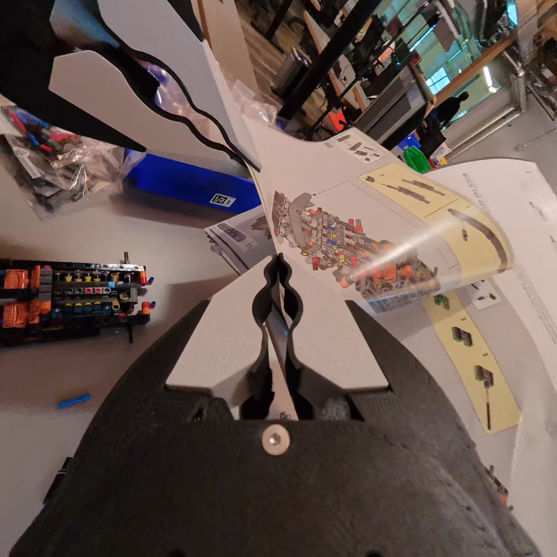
In camera coordinates, pixel x=365, y=336 has a depth of 7.9 cm.
The straight-line distance between pixel x=256, y=38 and pixel x=365, y=336 is 415.9 cm.
Subtracting the depth of pixel x=277, y=237 from that of pixel x=385, y=210 gives 3.4 cm.
In camera coordinates, pixel x=256, y=38 has a depth of 292.2 cm.
From the lens, pixel x=506, y=174 is about 27.1 cm away.
A string stretched from pixel x=203, y=53 to pixel x=506, y=174 would measure 34.1 cm.
In camera coordinates, pixel x=332, y=1 has a depth of 385.3 cm.
